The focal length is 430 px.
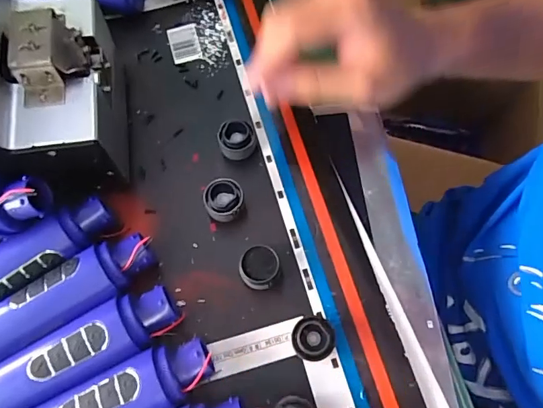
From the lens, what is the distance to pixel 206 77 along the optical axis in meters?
0.382

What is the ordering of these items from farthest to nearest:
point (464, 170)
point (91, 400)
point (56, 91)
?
point (464, 170) > point (56, 91) > point (91, 400)

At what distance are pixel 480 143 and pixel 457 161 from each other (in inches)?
15.91

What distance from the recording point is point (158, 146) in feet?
1.177

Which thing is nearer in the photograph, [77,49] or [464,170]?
[77,49]

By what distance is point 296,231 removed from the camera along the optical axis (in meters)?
0.335

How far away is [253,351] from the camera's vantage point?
304mm

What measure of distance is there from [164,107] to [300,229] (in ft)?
0.512

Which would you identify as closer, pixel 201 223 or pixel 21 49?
pixel 21 49

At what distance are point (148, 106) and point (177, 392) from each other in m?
0.230

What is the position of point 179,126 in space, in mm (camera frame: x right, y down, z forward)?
(-77, -65, 365)

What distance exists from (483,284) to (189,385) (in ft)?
0.862

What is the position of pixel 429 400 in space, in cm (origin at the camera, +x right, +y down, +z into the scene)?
(10.3, 12.8, 28.1)

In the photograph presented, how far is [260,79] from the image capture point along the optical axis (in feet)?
0.920

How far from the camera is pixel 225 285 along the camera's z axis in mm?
323

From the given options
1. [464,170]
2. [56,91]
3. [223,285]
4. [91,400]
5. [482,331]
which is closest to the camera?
[91,400]

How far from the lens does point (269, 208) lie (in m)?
0.344

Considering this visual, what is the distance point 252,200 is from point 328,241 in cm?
6.9

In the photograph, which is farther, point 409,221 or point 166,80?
point 166,80

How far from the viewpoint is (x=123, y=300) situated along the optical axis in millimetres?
288

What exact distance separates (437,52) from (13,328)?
0.351 metres

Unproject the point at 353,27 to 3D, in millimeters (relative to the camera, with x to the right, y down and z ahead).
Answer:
(51, -109, 269)

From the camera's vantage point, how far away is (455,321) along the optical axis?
409 millimetres
